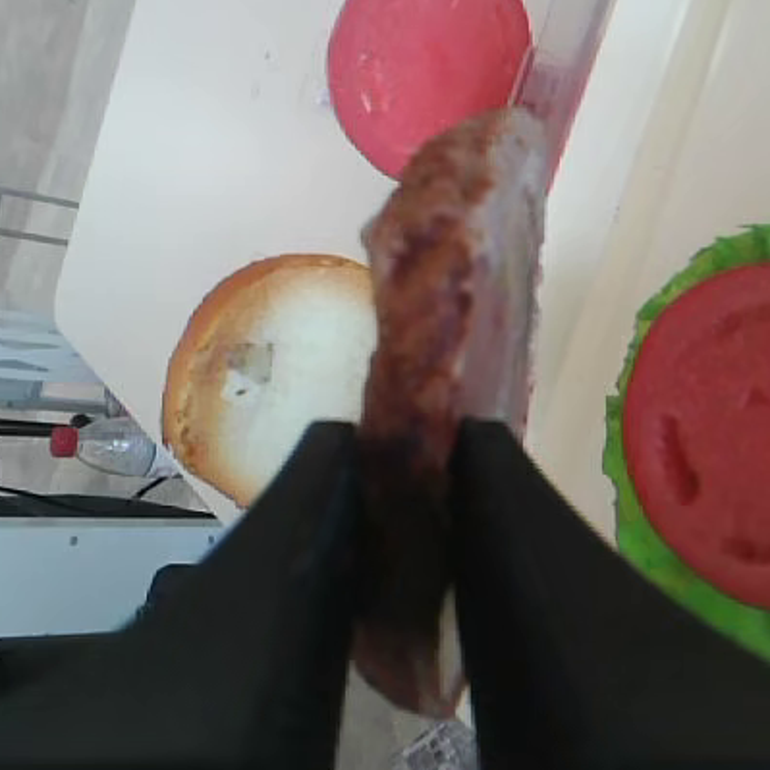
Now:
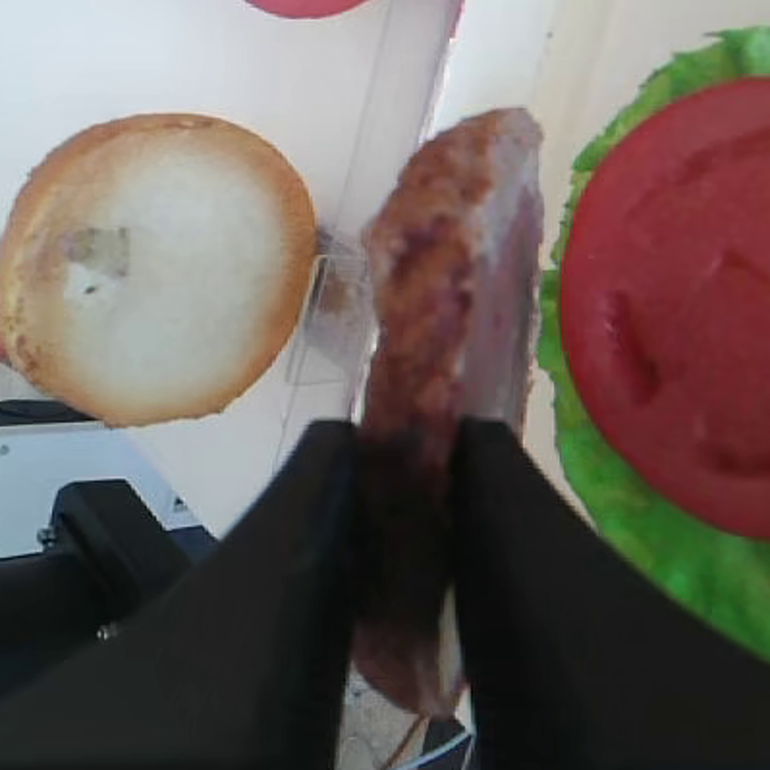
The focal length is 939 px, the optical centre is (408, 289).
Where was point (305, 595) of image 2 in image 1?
on the gripper
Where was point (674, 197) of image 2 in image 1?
[713, 347]
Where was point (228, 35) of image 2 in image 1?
[343, 185]
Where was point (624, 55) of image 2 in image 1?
[676, 231]
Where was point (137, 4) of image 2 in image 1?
[262, 152]
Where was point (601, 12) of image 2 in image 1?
[658, 197]
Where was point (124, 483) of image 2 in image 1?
hidden
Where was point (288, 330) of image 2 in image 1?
hidden
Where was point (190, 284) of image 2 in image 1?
[313, 390]
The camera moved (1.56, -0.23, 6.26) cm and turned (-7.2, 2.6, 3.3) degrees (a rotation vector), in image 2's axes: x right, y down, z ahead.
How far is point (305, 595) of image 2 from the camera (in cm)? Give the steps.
Match in image 1: it moves with the camera, so can't triangulate
Estimated depth ≈ 7.8 cm
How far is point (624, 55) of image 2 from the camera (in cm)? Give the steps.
Match in image 1: (676, 231)
Lens distortion: small
With the camera's turn undone = (676, 231) rotated by (7.2, -2.6, -3.3) degrees = (627, 98)
Shift in y = 98 - 55 = 43 px
Pixels from centre = 98 - 289 = -191 px
Depth = (focal length · move down - pixels from centre · move ahead) / shift = (939 · (-0.23) - (-191) · 6.26) / 43 = (-215.97 - (-1195.66)) / 43 = 979.69 / 43 = 22.8 cm
